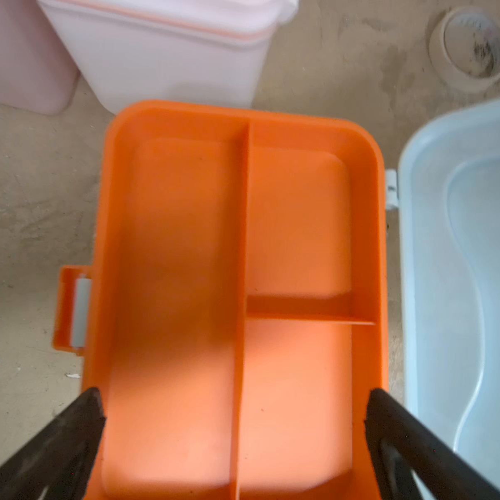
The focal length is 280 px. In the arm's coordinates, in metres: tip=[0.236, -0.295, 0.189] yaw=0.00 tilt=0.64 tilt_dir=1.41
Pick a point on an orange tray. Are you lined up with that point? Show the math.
Orange tray: pixel (234, 353)
Where the gripper would land if lowered straight down: (220, 358)
Gap right in the image ≈ 0.008 m
Gap up in the image ≈ 0.003 m
Image right, in the arm's axes = (cos(yaw), sin(yaw)) = (cos(0.00), sin(0.00)) = (1.000, 0.000)
Image up, in the arm's axes = (-sin(yaw), cos(yaw)) = (0.000, 1.000)
Move = gap right × image right + gap up × image up = 0.008 × (1.000, 0.000) + 0.003 × (0.000, 1.000) = (0.008, 0.003) m
Target = tip + move = (0.236, -0.295) + (0.008, 0.003) = (0.244, -0.292) m
Distance to move = √(0.008² + 0.003²) = 0.009 m
Lined up (within 0.02 m)? 0.009 < 0.02, so yes
